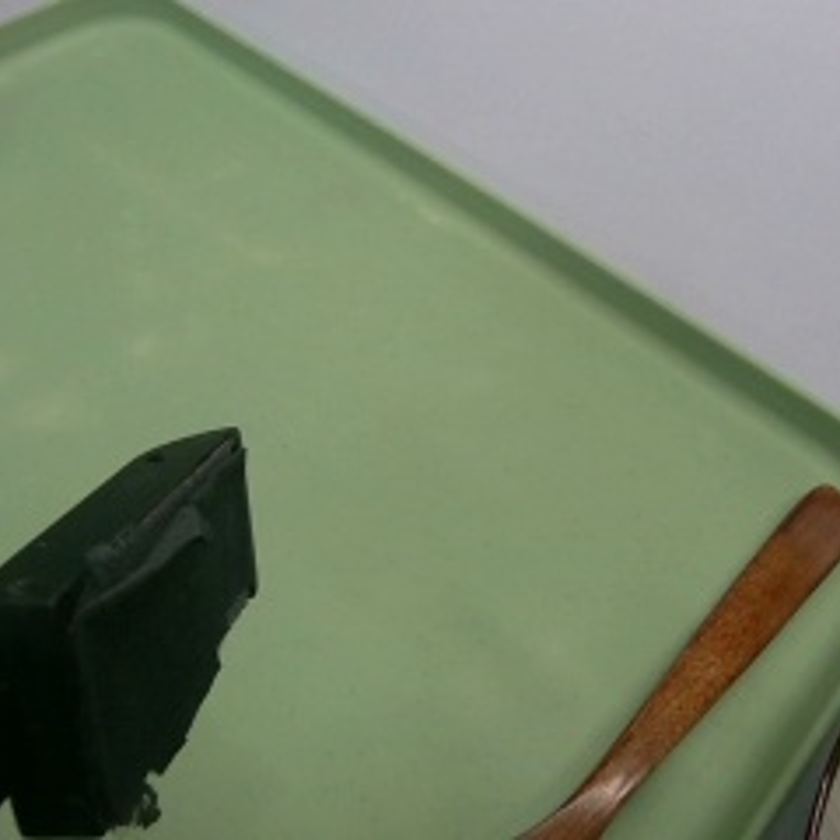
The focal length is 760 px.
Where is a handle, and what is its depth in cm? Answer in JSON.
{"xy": [719, 666], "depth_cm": 16.9}
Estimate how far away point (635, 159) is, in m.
0.278
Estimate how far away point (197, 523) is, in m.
0.078
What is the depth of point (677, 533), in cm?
19.3
